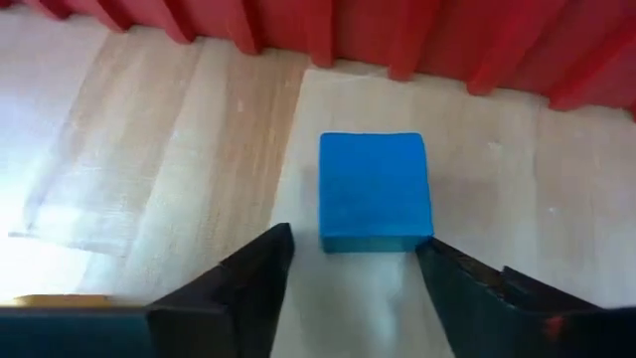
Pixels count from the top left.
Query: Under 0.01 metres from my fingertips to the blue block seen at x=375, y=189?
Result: No.
